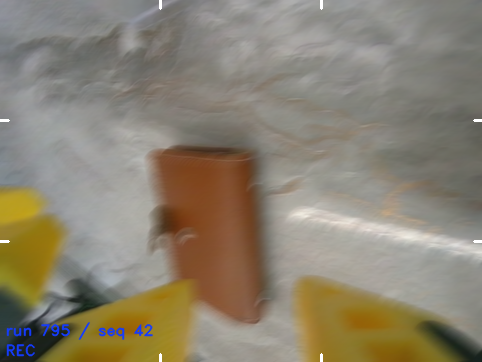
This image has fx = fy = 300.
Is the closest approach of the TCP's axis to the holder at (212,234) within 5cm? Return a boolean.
True
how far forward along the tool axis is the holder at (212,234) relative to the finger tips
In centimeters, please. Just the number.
7.4
